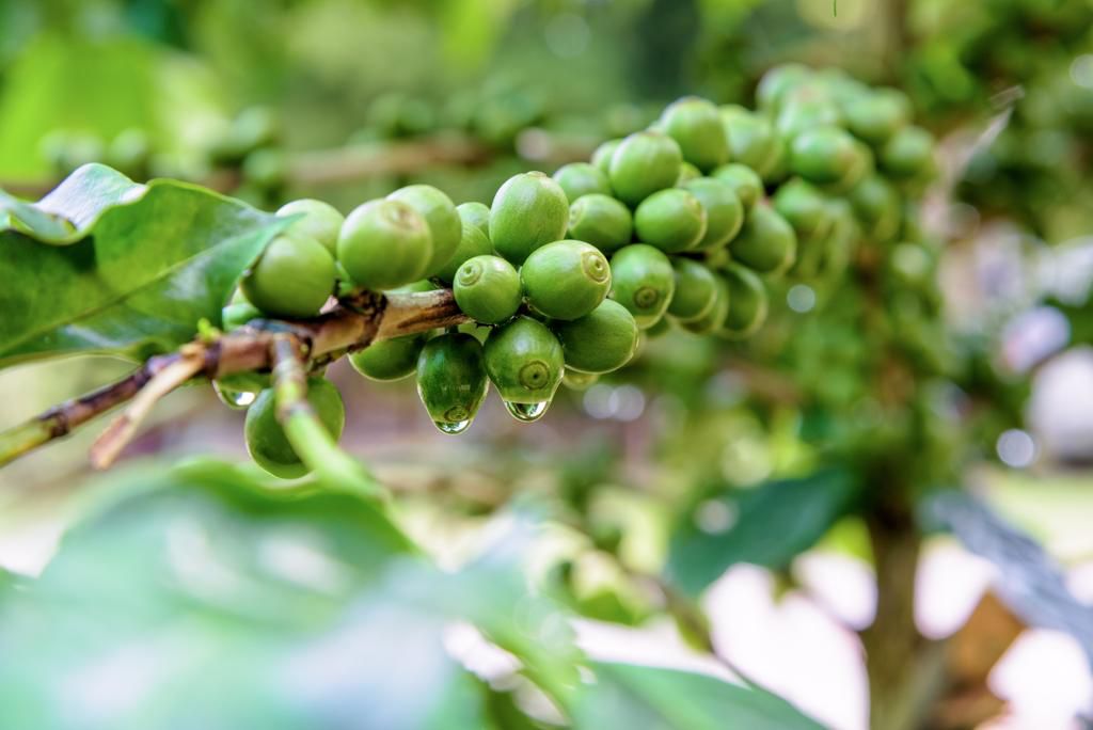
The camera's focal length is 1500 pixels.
pixel (246, 596) observed depth = 18 centimetres
depth of the green leaf at (758, 527) = 46 centimetres
closer: the unripe coffee cherry at (274, 435) or the cluster of green coffee cherry at (596, 246) = The unripe coffee cherry
